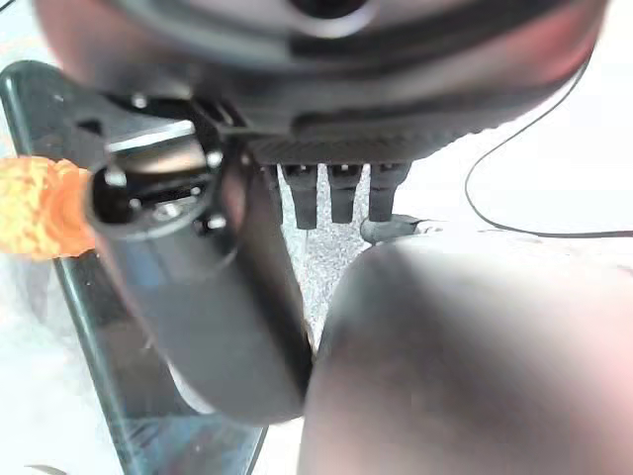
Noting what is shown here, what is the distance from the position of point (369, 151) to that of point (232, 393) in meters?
0.07

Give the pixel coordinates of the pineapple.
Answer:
(36, 209)

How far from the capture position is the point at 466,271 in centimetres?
7.5

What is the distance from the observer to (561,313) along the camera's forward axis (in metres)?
0.06

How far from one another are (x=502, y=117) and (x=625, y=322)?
0.05 metres

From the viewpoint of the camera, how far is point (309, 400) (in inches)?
2.67

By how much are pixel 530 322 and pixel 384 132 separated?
0.05m

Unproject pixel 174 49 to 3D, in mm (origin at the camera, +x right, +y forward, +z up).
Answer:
(-19, 42, 27)

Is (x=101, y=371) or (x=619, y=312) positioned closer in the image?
(x=619, y=312)

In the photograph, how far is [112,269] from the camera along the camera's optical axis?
5.1cm

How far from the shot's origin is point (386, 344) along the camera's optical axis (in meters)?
0.06

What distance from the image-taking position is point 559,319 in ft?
0.20

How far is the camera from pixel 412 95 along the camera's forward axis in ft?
0.16

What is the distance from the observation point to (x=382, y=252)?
0.09 metres

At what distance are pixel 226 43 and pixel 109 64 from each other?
0.02 metres

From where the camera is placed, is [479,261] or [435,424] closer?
[435,424]

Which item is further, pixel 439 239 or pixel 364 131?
pixel 439 239

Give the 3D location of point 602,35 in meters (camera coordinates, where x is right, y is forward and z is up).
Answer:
(0.495, 0.499, 0.361)
